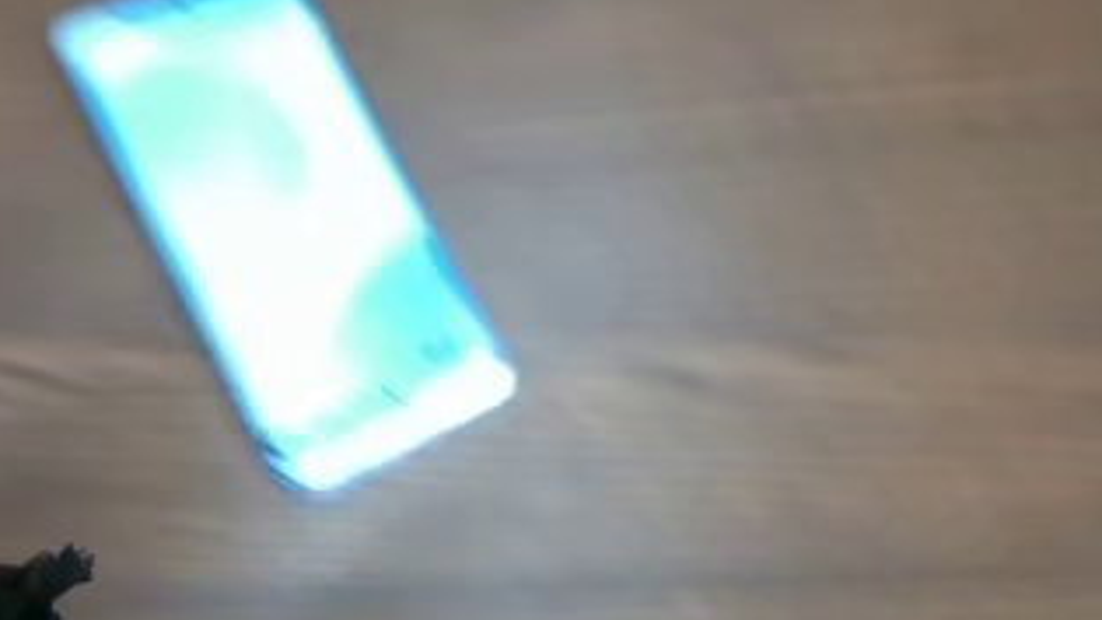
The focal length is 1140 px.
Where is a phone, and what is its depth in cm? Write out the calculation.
Location: (320, 288)
Edges: (170, 271), (389, 154)
Size in pixels = sqrt((389 - 170)^2 + (271 - 154)^2) = 248 px
True size: about 7.5 cm
Depth = focal length * true size / size in pixels = 1140 * 7.5 / 248 = 34.5 cm
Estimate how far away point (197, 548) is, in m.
0.33
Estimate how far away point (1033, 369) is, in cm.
42.3
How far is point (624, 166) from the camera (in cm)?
39.4
